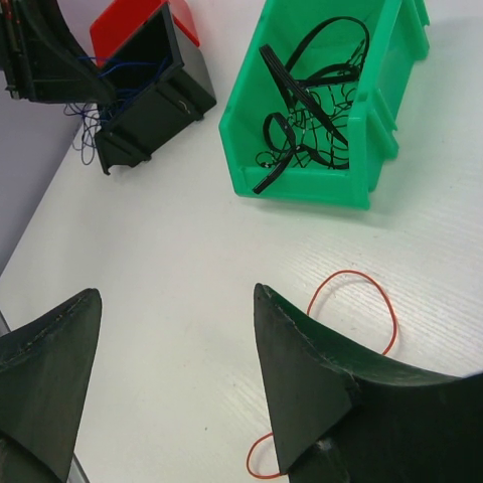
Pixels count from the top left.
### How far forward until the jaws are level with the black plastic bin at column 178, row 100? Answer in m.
Roughly 0.327m

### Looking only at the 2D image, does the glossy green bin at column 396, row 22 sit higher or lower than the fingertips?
Higher

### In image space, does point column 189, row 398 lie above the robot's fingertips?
No

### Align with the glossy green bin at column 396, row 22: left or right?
Right

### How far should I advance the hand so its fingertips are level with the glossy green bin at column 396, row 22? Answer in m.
Roughly 0.207m

